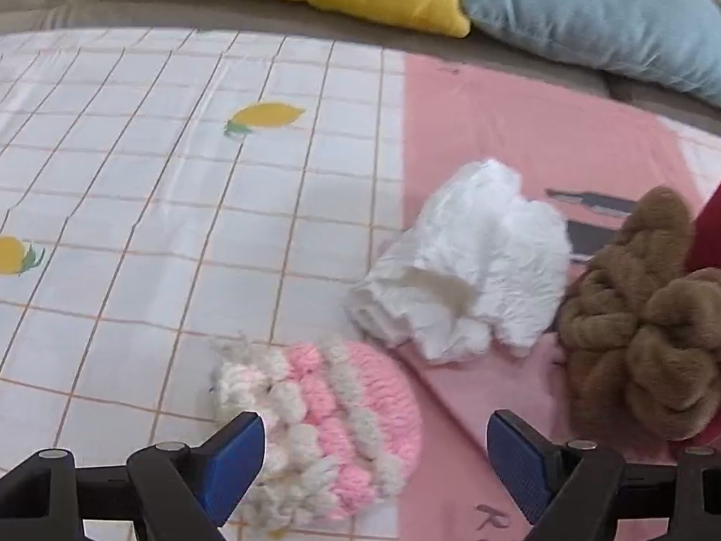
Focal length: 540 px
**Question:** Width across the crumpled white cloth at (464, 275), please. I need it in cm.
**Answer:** 9.0 centimetres

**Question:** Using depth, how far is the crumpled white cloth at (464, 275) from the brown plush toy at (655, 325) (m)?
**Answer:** 0.095 metres

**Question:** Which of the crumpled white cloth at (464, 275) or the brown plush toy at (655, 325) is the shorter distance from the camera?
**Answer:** the brown plush toy

